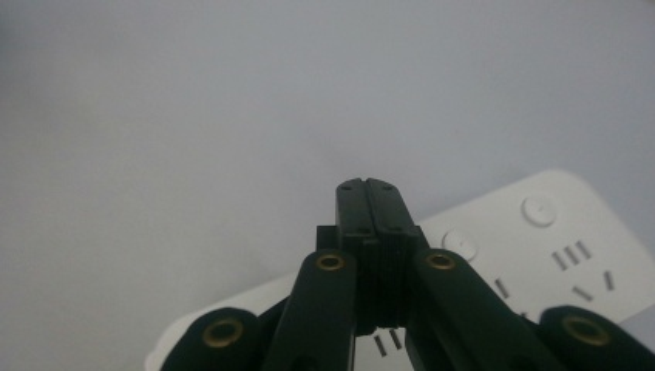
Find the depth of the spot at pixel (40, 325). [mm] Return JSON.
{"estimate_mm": 151}

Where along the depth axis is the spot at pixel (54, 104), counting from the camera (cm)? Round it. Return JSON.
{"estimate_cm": 21}

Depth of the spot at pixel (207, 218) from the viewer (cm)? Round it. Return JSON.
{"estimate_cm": 18}

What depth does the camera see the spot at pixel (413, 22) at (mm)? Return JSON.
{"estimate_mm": 252}

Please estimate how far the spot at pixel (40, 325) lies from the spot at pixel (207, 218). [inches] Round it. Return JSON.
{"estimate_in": 3}

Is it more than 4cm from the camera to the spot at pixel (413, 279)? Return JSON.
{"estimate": true}

